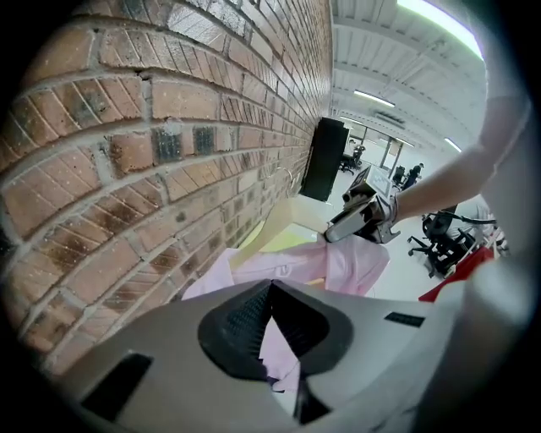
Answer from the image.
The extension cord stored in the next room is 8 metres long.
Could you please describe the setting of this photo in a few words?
An indoor office or workshop space
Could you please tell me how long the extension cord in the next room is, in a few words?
8 metres
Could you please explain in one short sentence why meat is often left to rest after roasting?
Resting helps the meat keep its juices when it is cut.
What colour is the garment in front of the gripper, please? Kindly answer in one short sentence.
The garment is light pink.
Depth estimate for the surface at (317, 112), please. Use mm. Format: JSON
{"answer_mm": 1238}
For the surface at (257, 165) and the surface at (214, 127), how much farther from the camera is the first? Use mm. Format: JSON
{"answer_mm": 208}
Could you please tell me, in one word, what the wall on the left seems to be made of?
Brick
What depth would a depth sensor at the camera report for the spot seen at (338, 263)? Use mm. Format: JSON
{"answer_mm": 210}
